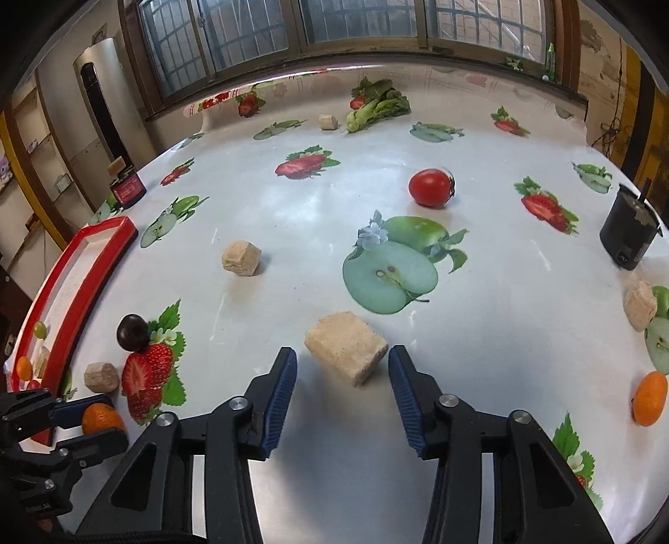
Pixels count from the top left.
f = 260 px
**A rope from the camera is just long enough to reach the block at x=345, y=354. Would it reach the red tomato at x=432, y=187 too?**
no

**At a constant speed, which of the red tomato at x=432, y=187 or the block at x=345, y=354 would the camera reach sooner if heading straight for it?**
the block

